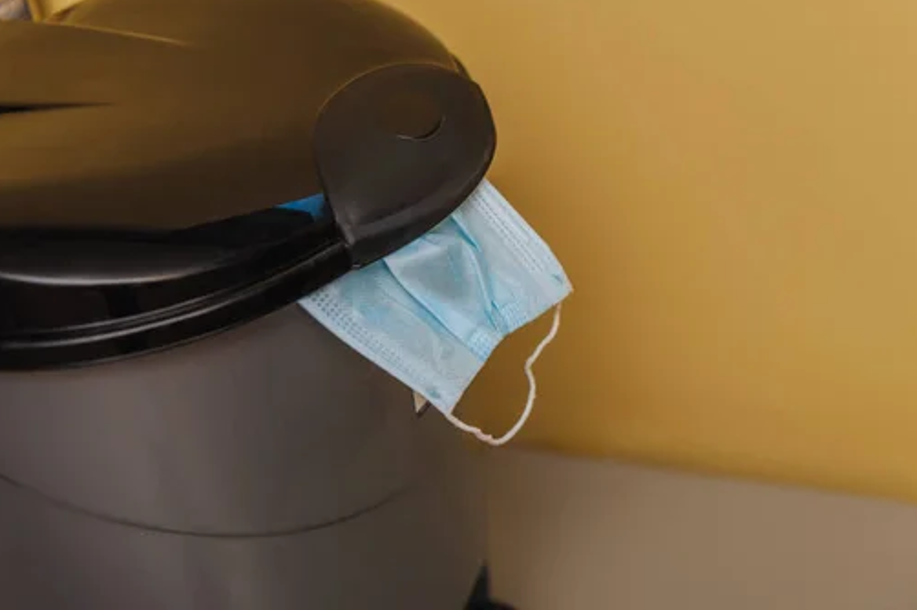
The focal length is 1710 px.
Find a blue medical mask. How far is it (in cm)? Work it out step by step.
Position in the image: (450, 302)
Opposite edges: (353, 347), (552, 254)
Size in pixels = sqrt((552 - 353)**2 + (347 - 254)**2) = 220 px
True size ~ 9.2 cm
Depth = focal length * true size / size in pixels = 1710 * 9.2 / 220 = 71.5 cm
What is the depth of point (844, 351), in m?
1.029
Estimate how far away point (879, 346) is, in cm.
102.0
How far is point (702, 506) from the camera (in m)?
1.012
